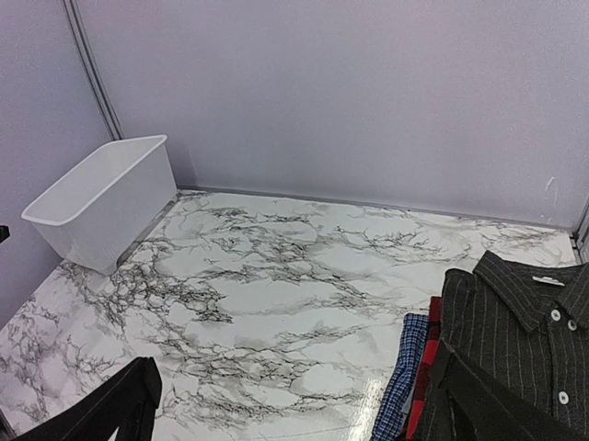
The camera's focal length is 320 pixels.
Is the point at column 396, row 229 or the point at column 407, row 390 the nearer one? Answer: The point at column 407, row 390
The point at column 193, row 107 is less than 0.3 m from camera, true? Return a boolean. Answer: False
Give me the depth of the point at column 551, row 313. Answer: 0.210 m
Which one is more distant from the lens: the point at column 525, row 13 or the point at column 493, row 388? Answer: The point at column 525, row 13
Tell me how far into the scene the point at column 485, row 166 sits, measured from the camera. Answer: 0.489 m
